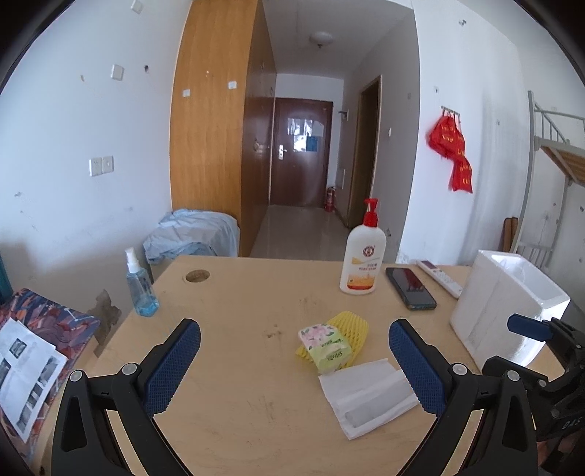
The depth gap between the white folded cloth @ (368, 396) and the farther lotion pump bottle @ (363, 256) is 7.1 in.
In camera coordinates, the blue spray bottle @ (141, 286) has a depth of 12.7 in.
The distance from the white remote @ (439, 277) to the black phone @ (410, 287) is 4.6 in.
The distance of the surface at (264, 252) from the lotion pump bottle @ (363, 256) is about 77.9 in.
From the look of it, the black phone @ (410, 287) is 18.2 in from the camera.
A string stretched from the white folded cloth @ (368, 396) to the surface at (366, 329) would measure 4.8 in.
